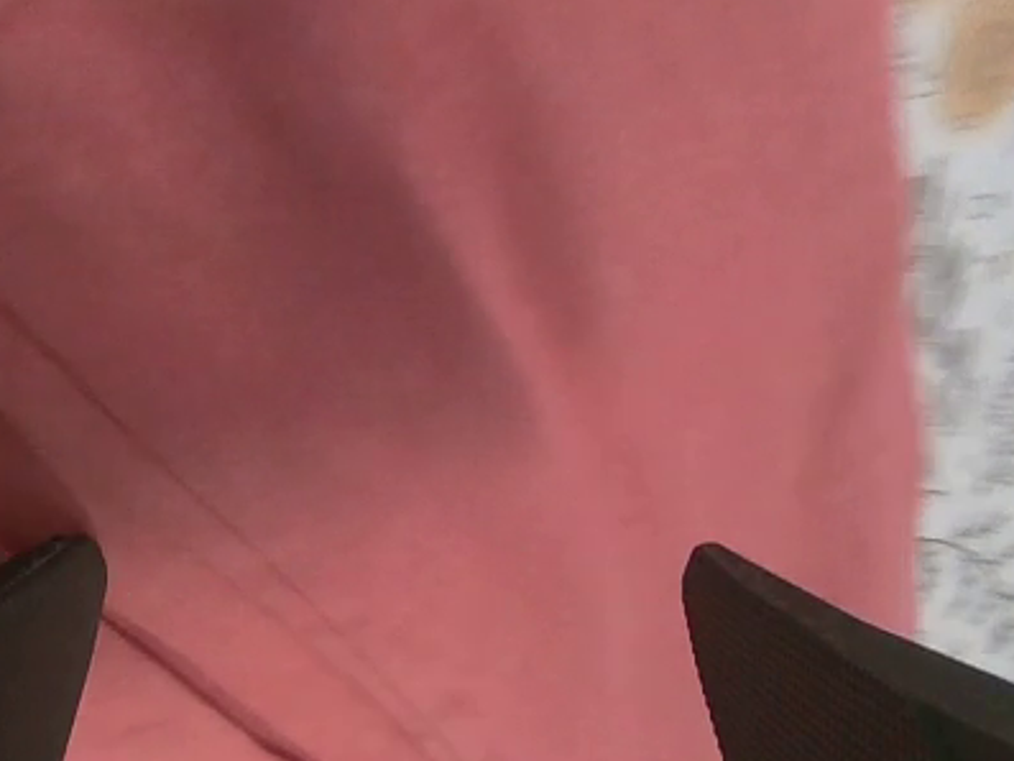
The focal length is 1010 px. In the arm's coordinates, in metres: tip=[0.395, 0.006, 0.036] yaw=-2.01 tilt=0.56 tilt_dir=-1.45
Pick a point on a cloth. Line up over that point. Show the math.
Cloth: at (358, 218)
Where the gripper would land: (320, 476)
Offset right in the image ≈ 0.007 m
Offset up in the image ≈ 0.044 m
Image right, in the arm's axes = (cos(yaw), sin(yaw)) = (cos(-2.01), sin(-2.01)) = (-0.425, -0.905)
Image up, in the arm's axes = (-sin(yaw), cos(yaw)) = (0.905, -0.425)
Move = offset right × image right + offset up × image up = 0.007 × (-0.425, -0.905) + 0.044 × (0.905, -0.425) = (0.037, -0.025) m
Goal = tip + move = (0.395, 0.006) + (0.037, -0.025) = (0.432, -0.019) m
Distance to move = √(0.037² + (-0.025)²) = 0.045 m
Lined up before moving (within 0.02 m)? 0.045 ≥ 0.02, so no
